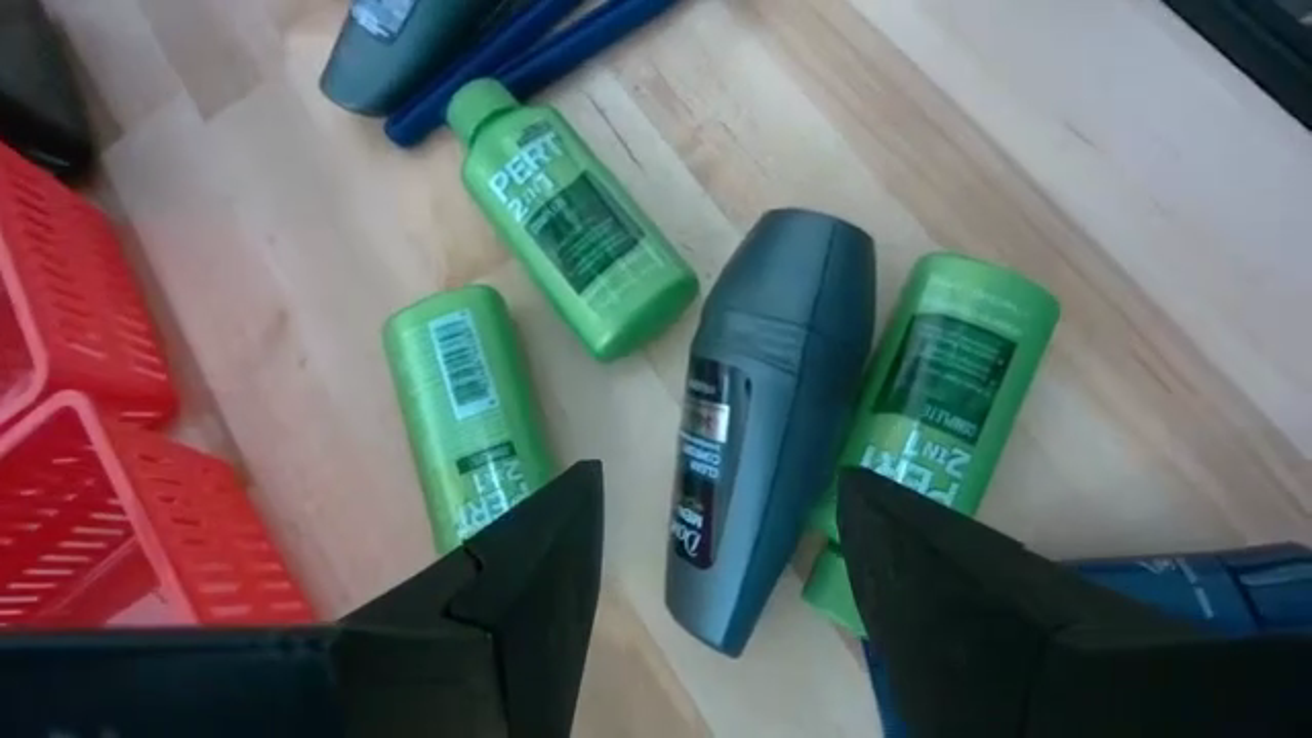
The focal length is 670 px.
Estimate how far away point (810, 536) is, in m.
0.185
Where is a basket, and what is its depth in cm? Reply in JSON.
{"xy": [103, 560], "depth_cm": 22.2}
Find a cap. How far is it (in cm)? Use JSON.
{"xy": [484, 99], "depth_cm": 20.5}
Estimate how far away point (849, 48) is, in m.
0.211
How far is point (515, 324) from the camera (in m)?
0.213
